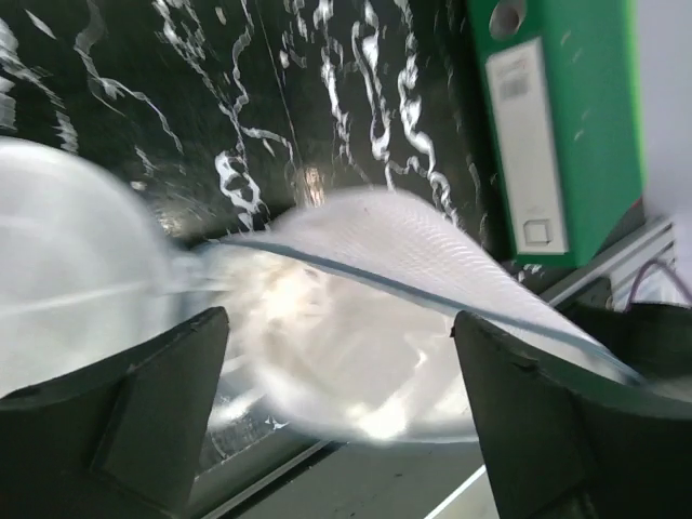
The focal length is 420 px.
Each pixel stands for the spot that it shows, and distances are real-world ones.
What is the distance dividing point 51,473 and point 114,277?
0.201 meters

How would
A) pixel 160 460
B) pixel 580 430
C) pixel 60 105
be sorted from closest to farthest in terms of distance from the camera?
pixel 580 430 → pixel 160 460 → pixel 60 105

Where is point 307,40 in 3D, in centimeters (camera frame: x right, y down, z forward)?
(-3.0, -16.5, 31.1)

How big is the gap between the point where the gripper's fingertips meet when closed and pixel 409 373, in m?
0.080

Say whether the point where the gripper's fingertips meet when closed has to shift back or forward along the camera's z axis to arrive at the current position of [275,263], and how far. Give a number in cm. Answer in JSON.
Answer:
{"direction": "forward", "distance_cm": 11.5}

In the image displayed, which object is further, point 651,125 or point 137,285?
point 651,125

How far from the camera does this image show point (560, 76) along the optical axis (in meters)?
0.355

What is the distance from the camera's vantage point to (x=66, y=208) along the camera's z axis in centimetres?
22.9

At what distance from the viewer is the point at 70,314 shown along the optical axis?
22.9cm

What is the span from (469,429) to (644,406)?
5.65 inches

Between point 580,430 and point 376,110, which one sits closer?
point 580,430

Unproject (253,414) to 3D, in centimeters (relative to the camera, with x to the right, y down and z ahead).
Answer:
(-6.9, 11.0, 30.6)

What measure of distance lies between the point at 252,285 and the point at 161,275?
0.180 feet

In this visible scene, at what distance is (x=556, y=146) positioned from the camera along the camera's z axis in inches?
14.48

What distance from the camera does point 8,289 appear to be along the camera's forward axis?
215mm

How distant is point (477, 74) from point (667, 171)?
16.59 inches

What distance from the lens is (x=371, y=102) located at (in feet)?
1.127

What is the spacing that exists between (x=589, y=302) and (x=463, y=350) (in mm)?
462

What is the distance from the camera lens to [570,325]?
16.2 centimetres

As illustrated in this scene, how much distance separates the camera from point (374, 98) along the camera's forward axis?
0.345 m

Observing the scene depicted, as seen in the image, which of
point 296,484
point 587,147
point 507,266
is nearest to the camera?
point 296,484

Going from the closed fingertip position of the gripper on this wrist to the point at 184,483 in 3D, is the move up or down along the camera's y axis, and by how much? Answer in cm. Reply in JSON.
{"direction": "down", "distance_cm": 4.0}

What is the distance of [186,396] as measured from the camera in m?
0.112

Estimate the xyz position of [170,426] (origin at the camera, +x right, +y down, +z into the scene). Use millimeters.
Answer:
(-43, 40, 102)

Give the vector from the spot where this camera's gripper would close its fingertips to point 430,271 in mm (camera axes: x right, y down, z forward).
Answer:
(39, -15, 40)

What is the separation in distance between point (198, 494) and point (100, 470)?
25.5 centimetres

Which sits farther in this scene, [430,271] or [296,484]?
[296,484]
